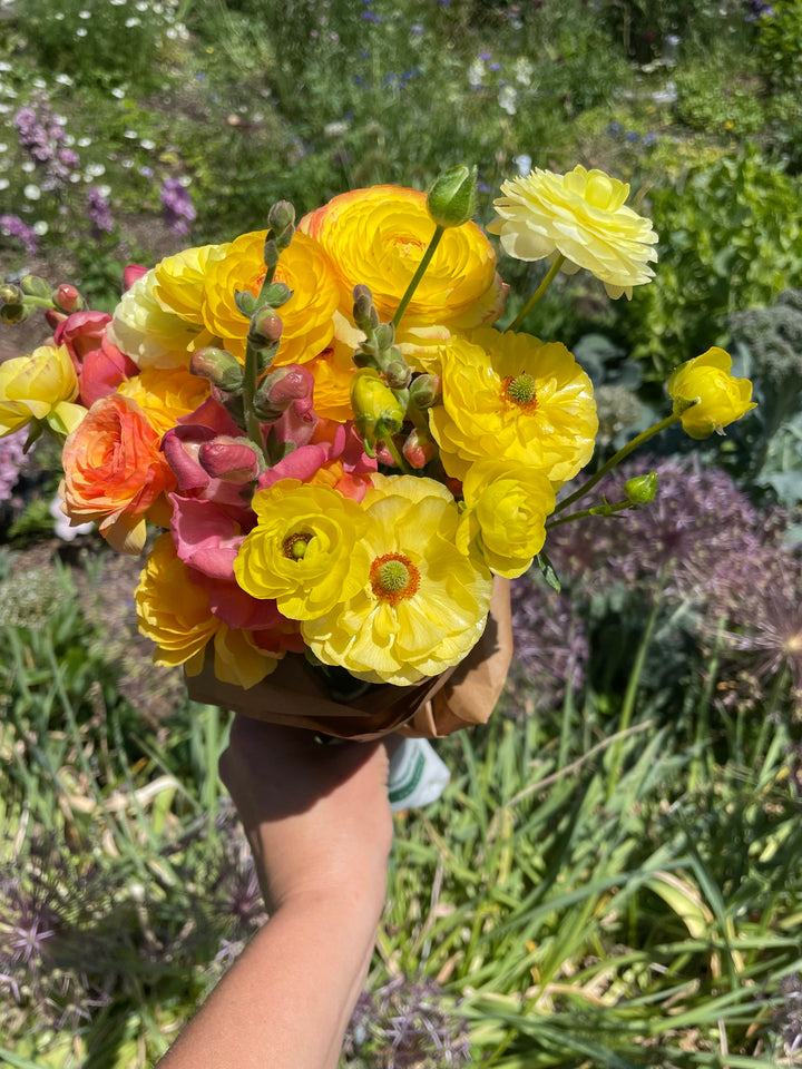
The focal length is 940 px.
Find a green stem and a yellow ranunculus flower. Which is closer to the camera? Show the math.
Green stem: at (617, 460), depth ~ 44.8 cm
Yellow ranunculus flower: at (406, 589), depth ~ 40.4 cm
Comparison: 40.4 < 44.8
Answer: yellow ranunculus flower
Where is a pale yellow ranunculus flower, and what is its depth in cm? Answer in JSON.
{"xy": [576, 226], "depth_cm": 39.1}
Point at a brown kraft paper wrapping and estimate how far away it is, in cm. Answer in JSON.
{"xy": [380, 702], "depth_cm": 48.3}
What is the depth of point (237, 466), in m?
0.388
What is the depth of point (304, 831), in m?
0.603
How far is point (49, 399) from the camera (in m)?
0.444
